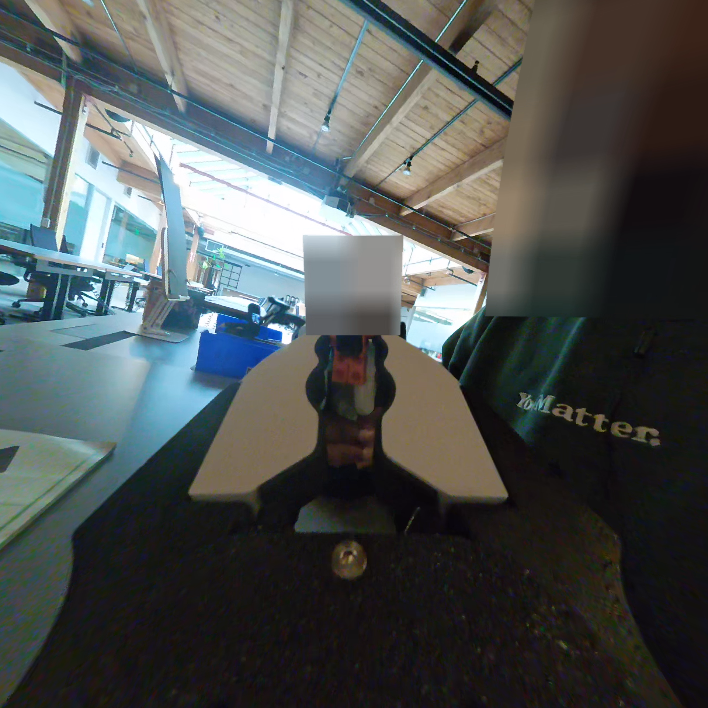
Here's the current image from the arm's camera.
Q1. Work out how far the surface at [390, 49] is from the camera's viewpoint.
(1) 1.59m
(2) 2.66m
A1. 2

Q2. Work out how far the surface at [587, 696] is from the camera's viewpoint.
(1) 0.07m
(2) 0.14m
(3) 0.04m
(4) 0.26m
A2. 3

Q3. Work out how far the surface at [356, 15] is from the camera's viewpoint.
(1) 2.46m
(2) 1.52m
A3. 1

